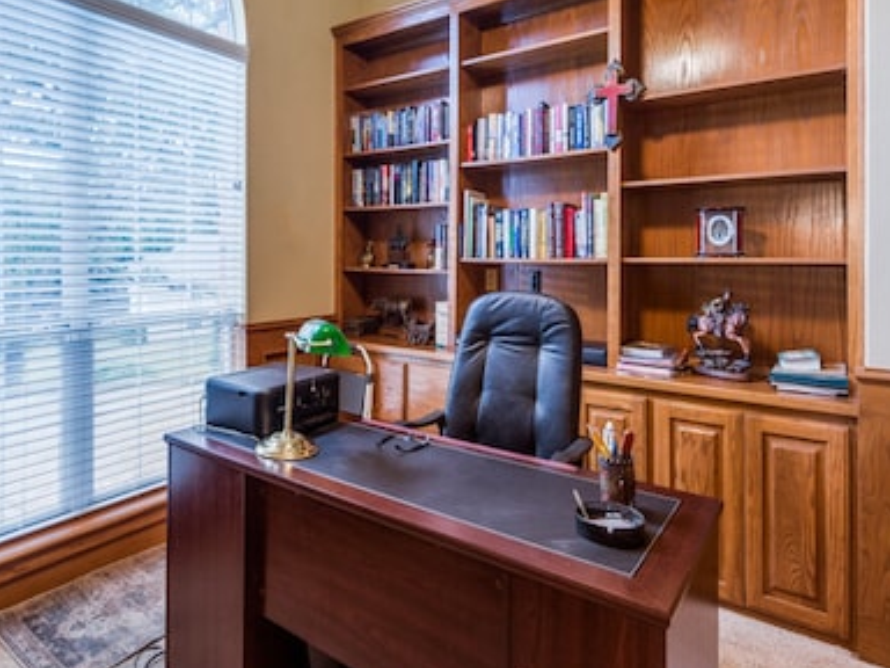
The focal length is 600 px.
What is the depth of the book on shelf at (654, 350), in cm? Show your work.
Edge pixels: (620, 349), (680, 351)
Physical size ≈ 24.1 cm
Size in the image = √((680 - 620)² + (351 - 349)²) = 60 px
Depth = focal length · physical size / size in the image = 600 · 24.1 / 60 = 241.0 cm
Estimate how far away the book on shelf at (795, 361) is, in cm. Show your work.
Edge pixels: (776, 361), (821, 361)
Physical size ≈ 16.3 cm
Size in the image = 821 - 776 = 45 px
Depth = focal length · physical size / size in the image = 600 · 16.3 / 45 = 217.3 cm
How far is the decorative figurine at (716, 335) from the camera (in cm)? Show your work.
Edge pixels: (724, 292), (724, 377)
Physical size ≈ 33.6 cm
Size in the image = 377 - 292 = 85 px
Depth = focal length · physical size / size in the image = 600 · 33.6 / 85 = 237.2 cm
